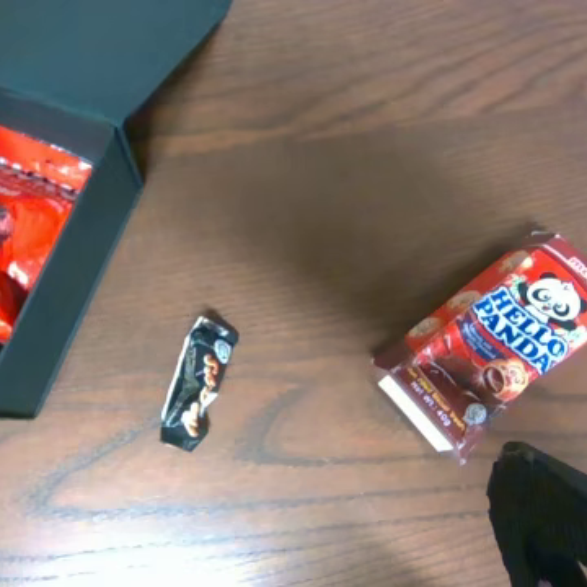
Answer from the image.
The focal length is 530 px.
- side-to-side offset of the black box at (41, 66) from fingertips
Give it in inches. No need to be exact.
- My estimate is 5 in left.
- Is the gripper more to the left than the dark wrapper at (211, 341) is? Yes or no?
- no
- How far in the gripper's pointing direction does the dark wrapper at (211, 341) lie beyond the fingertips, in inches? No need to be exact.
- 9 in forward.
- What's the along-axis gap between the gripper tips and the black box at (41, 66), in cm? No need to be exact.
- About 28 cm.
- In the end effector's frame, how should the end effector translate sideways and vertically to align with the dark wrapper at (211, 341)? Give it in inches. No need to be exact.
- Move 1 in left and 4 in down.
